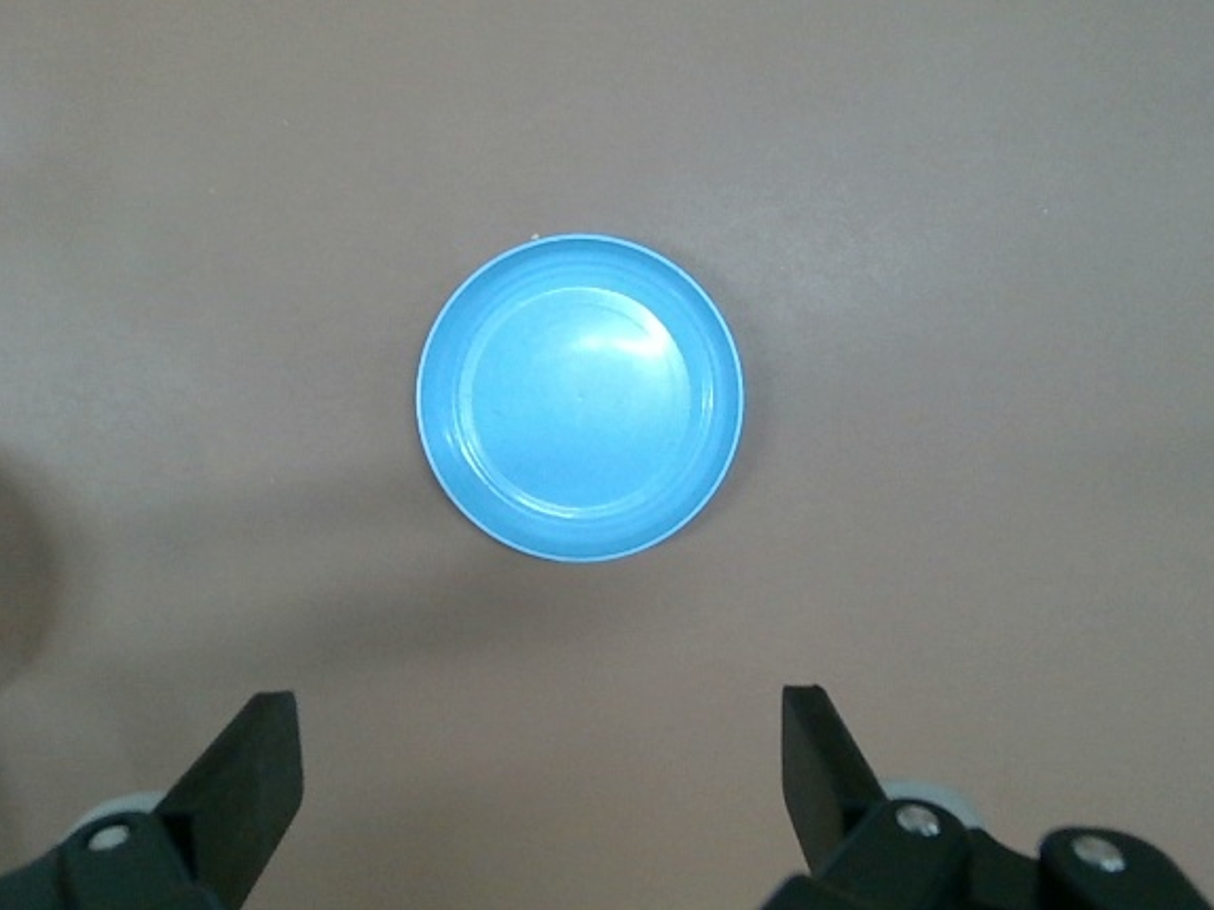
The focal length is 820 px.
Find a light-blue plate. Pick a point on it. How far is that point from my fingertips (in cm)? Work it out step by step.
Where the fingertips would meet: at (541, 703), depth ≈ 16.4 cm
Light-blue plate: at (582, 392), depth ≈ 50.7 cm
Forward = object depth - fingertip depth = 50.7 - 16.4 = 34.3 cm
Right of the fingertips ≈ 0.3 cm
Down from the fingertips ≈ -6.8 cm
Distance = sqrt(forward^2 + right^2 + down^2) = sqrt(34.3^2 + 0.3^2 + (-6.8)^2) = 35.0 cm
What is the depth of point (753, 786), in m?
0.521
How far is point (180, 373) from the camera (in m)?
0.524
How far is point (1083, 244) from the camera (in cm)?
49.5
